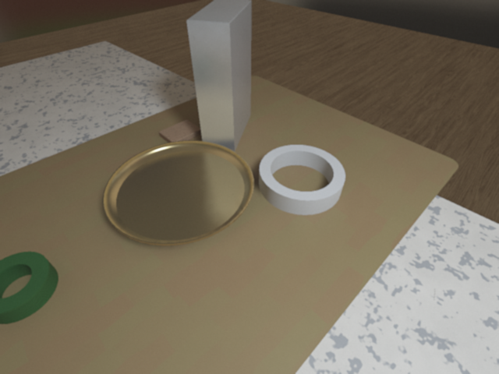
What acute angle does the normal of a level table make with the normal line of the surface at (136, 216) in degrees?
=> 0
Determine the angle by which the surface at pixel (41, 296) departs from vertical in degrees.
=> 0
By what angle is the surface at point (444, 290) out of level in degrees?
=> 0
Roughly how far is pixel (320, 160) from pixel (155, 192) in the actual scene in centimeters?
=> 21.1
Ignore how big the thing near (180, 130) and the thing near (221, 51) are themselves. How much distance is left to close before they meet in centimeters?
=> 1.3
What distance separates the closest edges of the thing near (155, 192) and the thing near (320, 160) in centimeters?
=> 0.7
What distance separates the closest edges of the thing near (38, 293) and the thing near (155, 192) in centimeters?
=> 6.2
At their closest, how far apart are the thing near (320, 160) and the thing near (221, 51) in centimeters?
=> 5.6
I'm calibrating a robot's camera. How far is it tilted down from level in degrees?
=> 44
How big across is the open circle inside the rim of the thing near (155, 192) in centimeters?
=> 17.4
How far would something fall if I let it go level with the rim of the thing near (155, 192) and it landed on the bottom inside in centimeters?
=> 1.0
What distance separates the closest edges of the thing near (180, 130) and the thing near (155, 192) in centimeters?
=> 0.6
